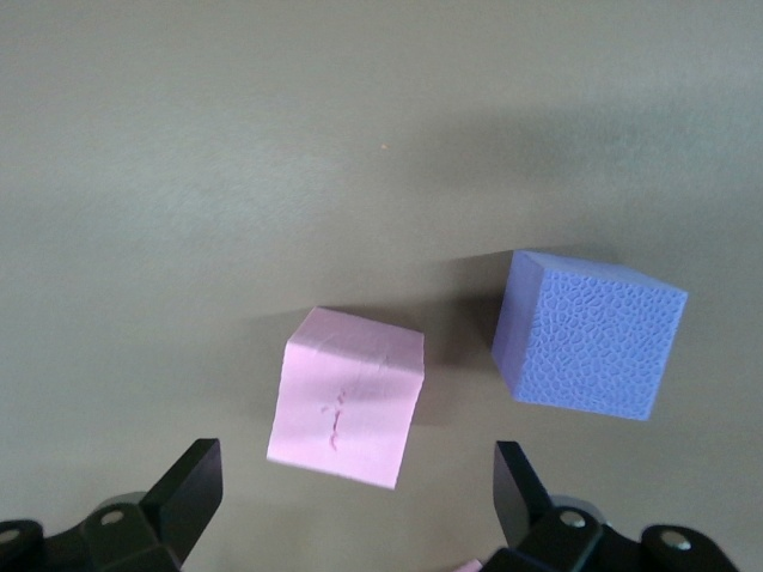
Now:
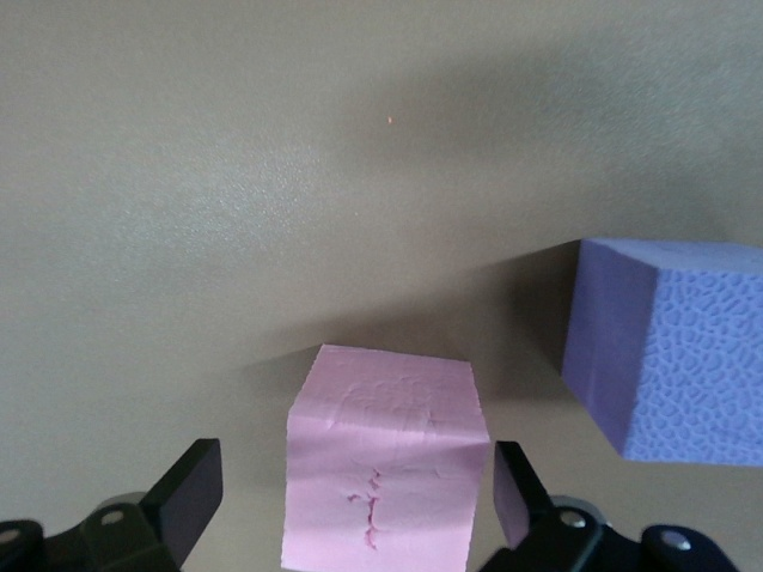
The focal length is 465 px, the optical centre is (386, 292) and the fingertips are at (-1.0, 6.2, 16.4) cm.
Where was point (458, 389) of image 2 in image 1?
[410, 347]
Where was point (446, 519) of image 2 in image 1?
[388, 432]
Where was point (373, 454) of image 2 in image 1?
[342, 378]
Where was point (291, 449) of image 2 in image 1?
[285, 367]
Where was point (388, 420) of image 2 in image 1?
[356, 355]
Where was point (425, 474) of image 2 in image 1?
[377, 396]
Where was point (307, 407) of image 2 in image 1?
[301, 340]
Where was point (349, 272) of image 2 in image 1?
[341, 254]
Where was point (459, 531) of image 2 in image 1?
[397, 441]
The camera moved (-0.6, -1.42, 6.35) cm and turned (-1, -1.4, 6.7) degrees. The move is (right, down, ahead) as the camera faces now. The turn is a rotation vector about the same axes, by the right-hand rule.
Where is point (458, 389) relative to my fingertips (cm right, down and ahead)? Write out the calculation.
Match in image 1: (410, 347)
Lens distortion: small
Without the rotation = (410, 347) rotated by (1, 1.4, -6.7) degrees = (427, 335)
Shift in y = 335 − 389 = -54 px
Pixels from centre = 335 − 292 = 43 px
Depth = (focal length × move down − pixels from centre × move ahead) ÷ shift = (465 × (-1.42) − 43 × 6.35) ÷ (-54) = (-660.3 − 273.05) ÷ (-54) = -933.35 ÷ (-54) = 17.3 cm
Right of the camera = (x − centre x) × depth ÷ focal length = (458 − 386) × 17.3 ÷ 465 = 2.7 cm
Down from the camera = (y − centre y) × depth ÷ focal length = (389 − 292) × 17.3 ÷ 465 = 3.6 cm
From the fingertips = (right, down, depth) − fingertips = (2.7, 3.6, 17.3) − (-1.0, 6.2, 16.4) = (3.7, -2.6, 0.9) cm
Would closing now pinch that exact spot? no
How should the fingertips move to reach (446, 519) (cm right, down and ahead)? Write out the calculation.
Match in image 1: (388, 432)
Lens distortion: small
Without the rotation = (388, 432) rotated by (1, 1.4, -6.7) degrees = (415, 421)
Shift in y = 421 − 519 = -98 px
Pixels from centre = 421 − 292 = 129 px
Depth = (focal length × move down − pixels from centre × move ahead) ÷ shift = (465 × (-1.42) − 129 × 6.35) ÷ (-98) = (-660.3 − 819.15) ÷ (-98) = -1479.45 ÷ (-98) = 15.1 cm
Right of the camera = (x − centre x) × depth ÷ focal length = (446 − 386) × 15.1 ÷ 465 = 1.9 cm
Down from the camera = (y − centre y) × depth ÷ focal length = (519 − 292) × 15.1 ÷ 465 = 7.4 cm
From the fingertips = (right, down, depth) − fingertips = (1.9, 7.4, 15.1) − (-1.0, 6.2, 16.4) = (2.9, 1.2, -1.3) cm
Would closing now pinch that exact spot? maybe
